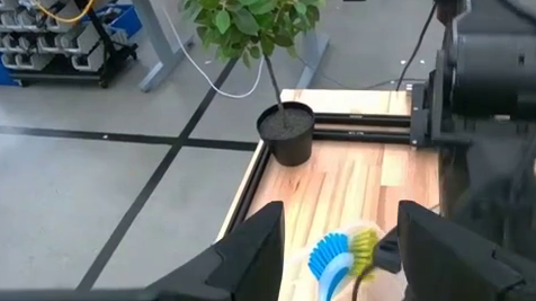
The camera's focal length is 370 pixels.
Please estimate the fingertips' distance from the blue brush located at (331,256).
Something like 35.8 cm.
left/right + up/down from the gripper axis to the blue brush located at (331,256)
You'd move 1.5 cm right and 21.5 cm down.
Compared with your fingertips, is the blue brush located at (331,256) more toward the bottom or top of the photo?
The blue brush located at (331,256) is closer to the bottom edge than the fingertips.
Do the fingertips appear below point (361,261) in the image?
No.
